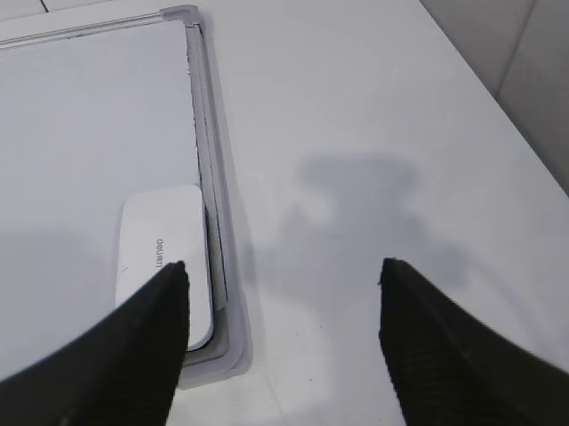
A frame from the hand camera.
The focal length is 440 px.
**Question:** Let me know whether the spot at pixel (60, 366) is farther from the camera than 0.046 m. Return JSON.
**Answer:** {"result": true}

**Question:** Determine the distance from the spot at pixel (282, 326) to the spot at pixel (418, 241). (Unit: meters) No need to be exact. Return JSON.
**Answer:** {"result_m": 0.12}

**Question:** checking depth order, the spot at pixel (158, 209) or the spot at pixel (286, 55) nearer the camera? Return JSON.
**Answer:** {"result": "spot at pixel (158, 209)"}

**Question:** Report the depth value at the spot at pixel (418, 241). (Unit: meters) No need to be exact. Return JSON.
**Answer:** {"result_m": 0.34}

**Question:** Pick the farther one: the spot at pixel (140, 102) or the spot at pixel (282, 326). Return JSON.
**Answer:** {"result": "spot at pixel (140, 102)"}

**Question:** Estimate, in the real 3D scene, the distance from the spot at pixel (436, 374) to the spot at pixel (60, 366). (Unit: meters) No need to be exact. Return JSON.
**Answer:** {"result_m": 0.07}

